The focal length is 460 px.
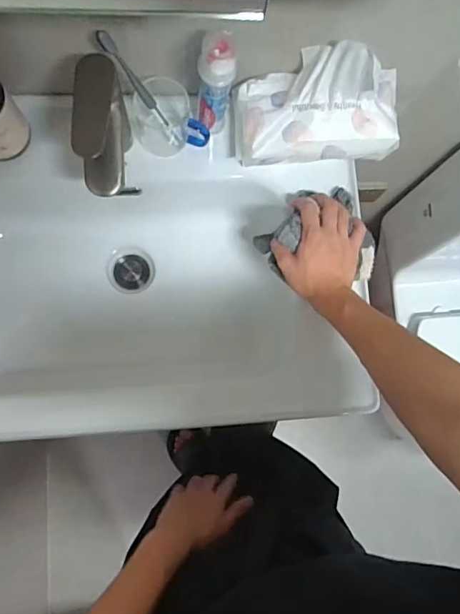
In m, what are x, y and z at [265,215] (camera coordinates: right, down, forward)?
(0.058, -0.150, 0.752)

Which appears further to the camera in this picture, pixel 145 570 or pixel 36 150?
pixel 36 150

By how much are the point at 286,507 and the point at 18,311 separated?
19.02 inches

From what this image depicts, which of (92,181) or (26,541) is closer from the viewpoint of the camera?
(92,181)

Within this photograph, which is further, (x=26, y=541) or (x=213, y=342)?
(x=26, y=541)

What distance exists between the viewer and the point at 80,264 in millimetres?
757

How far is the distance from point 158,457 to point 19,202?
0.940 metres

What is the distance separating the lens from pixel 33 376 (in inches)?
27.76

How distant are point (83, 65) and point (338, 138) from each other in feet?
1.047

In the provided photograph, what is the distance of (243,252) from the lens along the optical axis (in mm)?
778

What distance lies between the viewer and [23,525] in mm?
1271

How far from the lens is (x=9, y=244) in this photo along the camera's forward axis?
2.289 feet

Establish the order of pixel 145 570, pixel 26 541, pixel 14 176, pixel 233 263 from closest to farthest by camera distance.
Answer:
pixel 145 570
pixel 14 176
pixel 233 263
pixel 26 541

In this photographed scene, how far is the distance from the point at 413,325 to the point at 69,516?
3.881 ft

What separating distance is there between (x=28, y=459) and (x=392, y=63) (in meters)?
1.376

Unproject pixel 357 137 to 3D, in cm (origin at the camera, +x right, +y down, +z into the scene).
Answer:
(16.7, -22.2, 60.3)

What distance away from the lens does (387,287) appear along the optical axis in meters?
1.248

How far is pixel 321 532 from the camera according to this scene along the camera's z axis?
56.0cm

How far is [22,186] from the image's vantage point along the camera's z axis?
694mm

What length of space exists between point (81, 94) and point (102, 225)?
28.6 centimetres

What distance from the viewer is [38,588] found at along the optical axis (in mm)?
1271

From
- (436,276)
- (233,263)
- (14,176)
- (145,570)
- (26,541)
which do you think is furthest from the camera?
(26,541)

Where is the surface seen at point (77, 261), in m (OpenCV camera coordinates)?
(-0.249, -0.074, 0.755)
